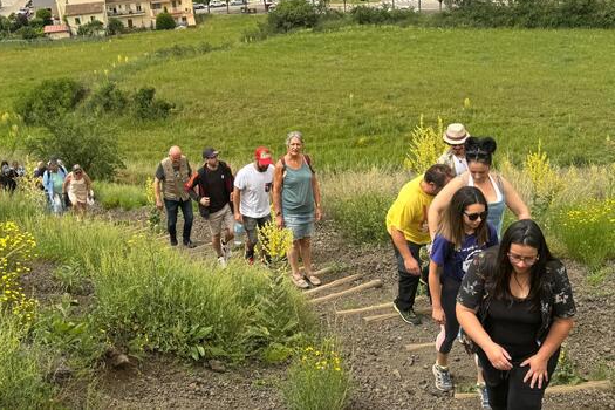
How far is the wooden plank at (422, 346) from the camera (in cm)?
574.6
